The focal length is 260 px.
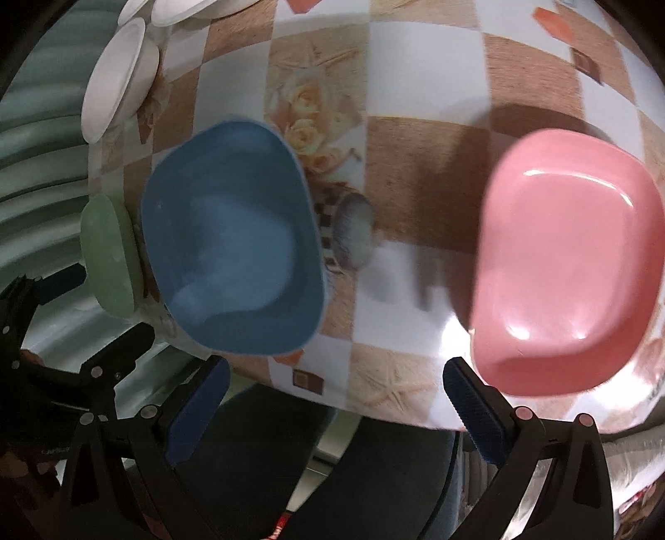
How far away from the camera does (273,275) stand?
0.634 ft

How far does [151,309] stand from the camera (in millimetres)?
283

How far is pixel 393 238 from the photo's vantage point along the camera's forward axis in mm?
157

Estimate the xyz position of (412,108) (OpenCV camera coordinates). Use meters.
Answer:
(0.048, -0.105, 0.125)

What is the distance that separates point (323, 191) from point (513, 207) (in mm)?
122

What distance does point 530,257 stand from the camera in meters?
0.125

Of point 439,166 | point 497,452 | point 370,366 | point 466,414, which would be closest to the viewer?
point 497,452

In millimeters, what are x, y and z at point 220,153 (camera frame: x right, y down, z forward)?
(-84, -95, 161)

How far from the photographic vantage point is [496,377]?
0.137 m

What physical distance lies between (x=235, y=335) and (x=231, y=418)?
5.37 inches

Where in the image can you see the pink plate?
(570,266)

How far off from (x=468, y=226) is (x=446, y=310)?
0.057 m

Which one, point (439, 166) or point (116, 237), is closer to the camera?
point (439, 166)

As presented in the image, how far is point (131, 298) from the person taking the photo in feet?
0.805

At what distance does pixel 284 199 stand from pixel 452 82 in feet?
0.456

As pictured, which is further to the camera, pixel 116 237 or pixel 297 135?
pixel 116 237

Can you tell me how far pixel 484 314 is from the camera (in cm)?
13.9

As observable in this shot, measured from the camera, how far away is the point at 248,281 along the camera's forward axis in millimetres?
202
